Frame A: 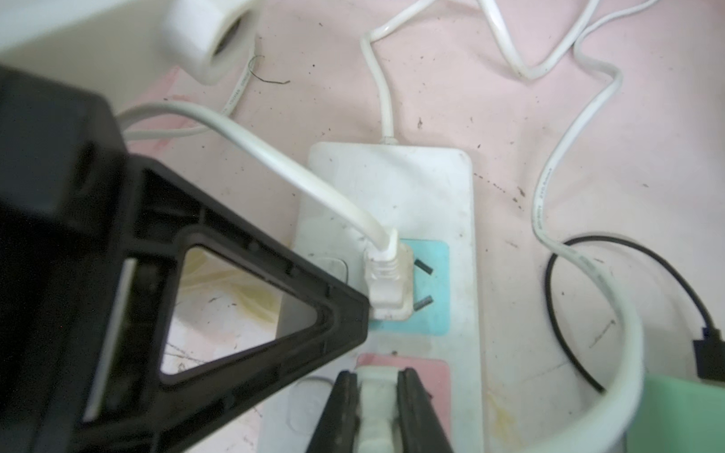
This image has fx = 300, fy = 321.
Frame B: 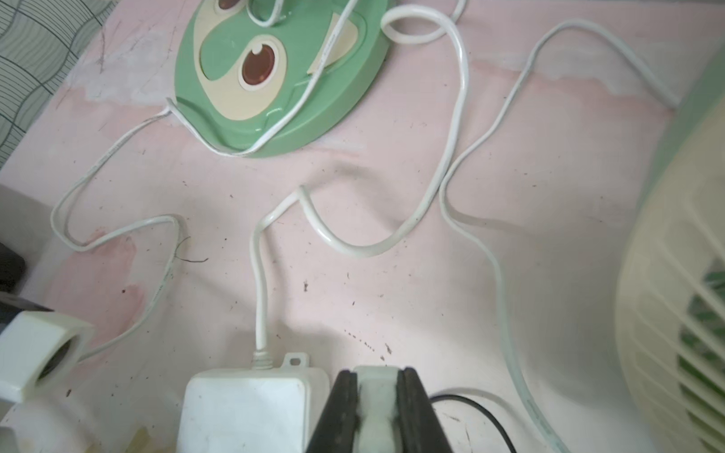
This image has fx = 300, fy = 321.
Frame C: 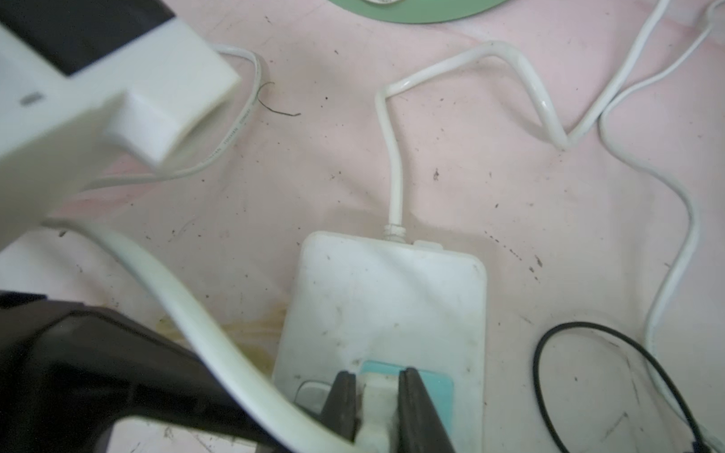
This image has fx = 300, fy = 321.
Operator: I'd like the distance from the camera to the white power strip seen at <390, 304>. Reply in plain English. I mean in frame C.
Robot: The camera is separated from the white power strip seen at <390, 304> by 4.7 inches.
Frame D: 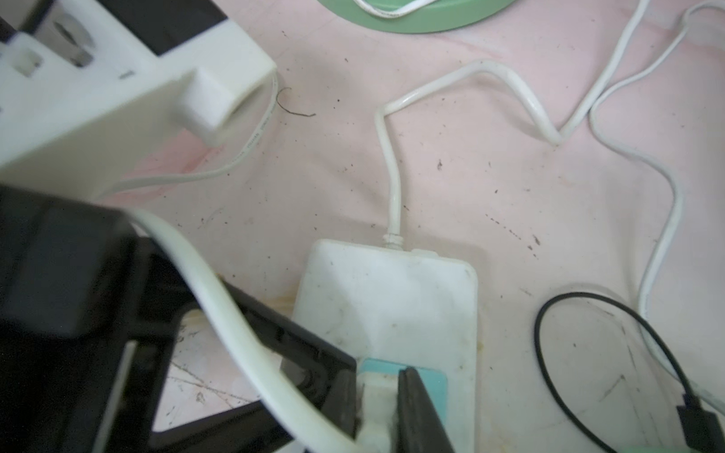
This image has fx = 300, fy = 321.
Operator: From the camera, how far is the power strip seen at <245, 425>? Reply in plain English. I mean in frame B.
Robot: The camera is separated from the power strip seen at <245, 425> by 6.3 inches.
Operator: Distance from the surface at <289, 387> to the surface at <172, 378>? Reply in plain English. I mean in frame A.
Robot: The distance from the surface at <172, 378> to the surface at <289, 387> is 2.4 inches.
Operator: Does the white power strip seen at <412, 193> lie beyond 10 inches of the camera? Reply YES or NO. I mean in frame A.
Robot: NO
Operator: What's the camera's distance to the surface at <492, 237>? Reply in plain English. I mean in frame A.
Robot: The range from the camera to the surface at <492, 237> is 5.9 inches.
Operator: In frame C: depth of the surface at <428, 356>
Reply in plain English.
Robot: The image puts the surface at <428, 356> at a depth of 4.5 inches.
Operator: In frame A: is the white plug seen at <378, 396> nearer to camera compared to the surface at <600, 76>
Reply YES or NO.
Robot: YES
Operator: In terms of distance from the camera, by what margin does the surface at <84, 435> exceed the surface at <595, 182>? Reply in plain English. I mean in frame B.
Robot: The extra depth of the surface at <84, 435> over the surface at <595, 182> is 2.0 inches.
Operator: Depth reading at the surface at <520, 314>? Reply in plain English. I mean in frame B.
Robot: The z-distance from the camera to the surface at <520, 314> is 6.4 inches.
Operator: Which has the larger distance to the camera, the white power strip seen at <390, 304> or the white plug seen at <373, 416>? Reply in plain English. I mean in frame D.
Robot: Comparing the white power strip seen at <390, 304> with the white plug seen at <373, 416>, the object at greater depth is the white power strip.
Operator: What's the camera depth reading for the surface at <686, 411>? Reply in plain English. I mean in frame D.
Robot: Relative to the camera, the surface at <686, 411> sits at a depth of 4.8 inches.
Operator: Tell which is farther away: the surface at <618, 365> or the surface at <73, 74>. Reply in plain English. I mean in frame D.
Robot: Given the surface at <618, 365> and the surface at <73, 74>, the farther one from the lens is the surface at <618, 365>.
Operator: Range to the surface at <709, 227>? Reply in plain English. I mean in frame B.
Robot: From the lens, the surface at <709, 227> is about 2.7 inches away.
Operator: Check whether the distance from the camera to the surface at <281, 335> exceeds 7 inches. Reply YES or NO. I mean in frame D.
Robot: NO
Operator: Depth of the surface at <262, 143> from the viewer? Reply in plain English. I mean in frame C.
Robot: From the look of it, the surface at <262, 143> is 6.9 inches from the camera.
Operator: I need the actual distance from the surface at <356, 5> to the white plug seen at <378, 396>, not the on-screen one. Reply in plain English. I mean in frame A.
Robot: The distance from the surface at <356, 5> to the white plug seen at <378, 396> is 8.9 inches.
